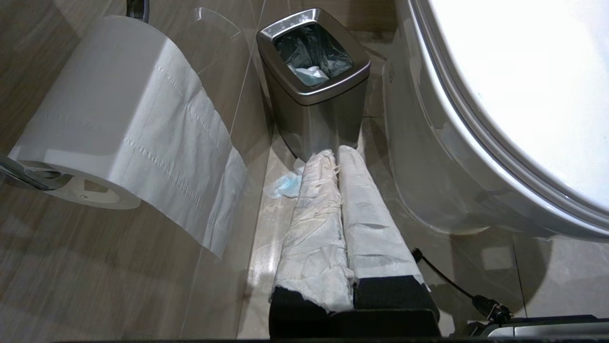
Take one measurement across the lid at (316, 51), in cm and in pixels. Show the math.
Real size: about 18.4 cm
Opposite edges: (275, 77), (349, 32)
Size in the image = sqrt((349 - 275)^2 + (77 - 32)^2) = 87 px
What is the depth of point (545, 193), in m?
0.32
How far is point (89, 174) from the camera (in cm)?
15.7
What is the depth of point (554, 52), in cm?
36.4
